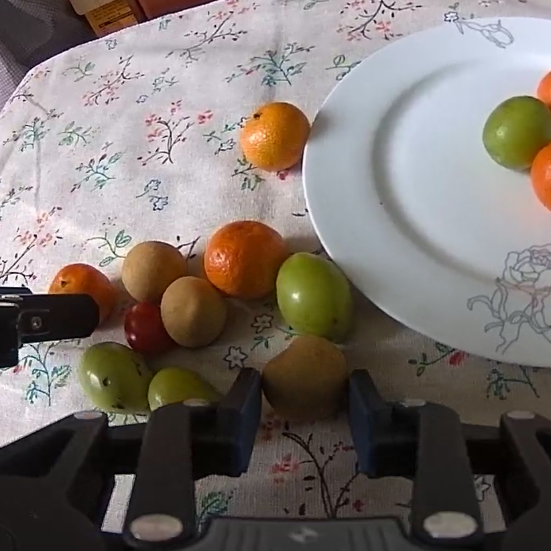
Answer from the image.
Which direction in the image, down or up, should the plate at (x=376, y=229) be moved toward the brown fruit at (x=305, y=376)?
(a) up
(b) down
b
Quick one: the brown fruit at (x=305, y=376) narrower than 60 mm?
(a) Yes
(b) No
a
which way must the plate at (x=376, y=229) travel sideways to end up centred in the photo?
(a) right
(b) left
b
